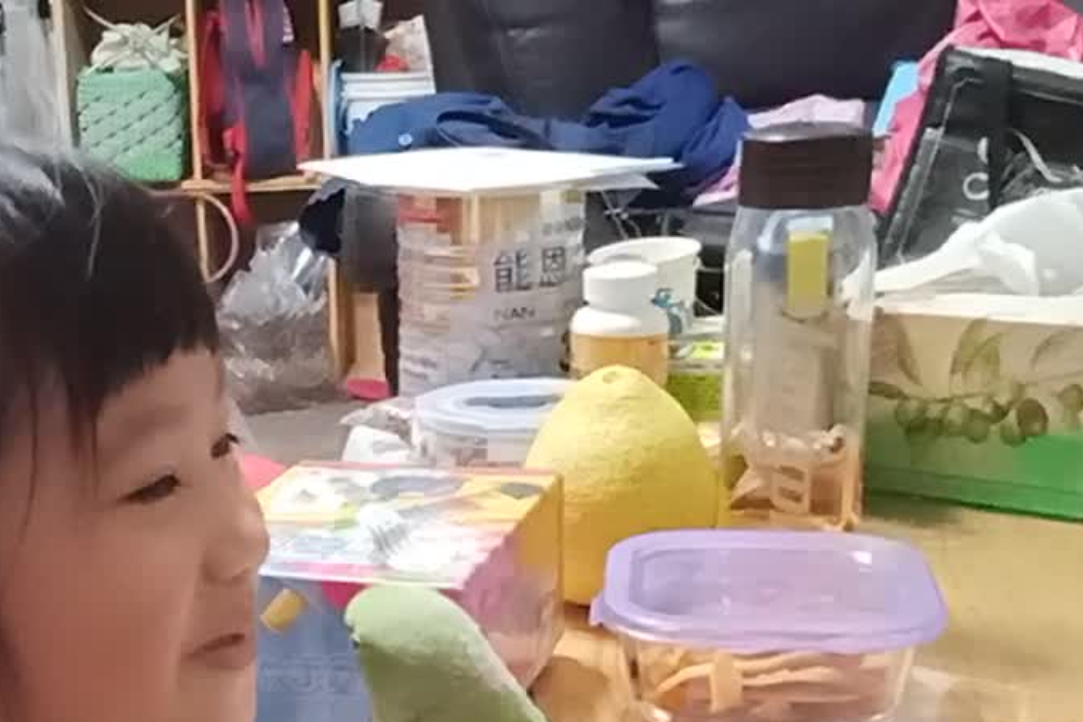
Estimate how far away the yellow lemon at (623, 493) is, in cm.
87.6
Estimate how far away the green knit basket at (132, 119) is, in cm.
333.0
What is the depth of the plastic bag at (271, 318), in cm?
325.0
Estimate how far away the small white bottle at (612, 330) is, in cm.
101.6
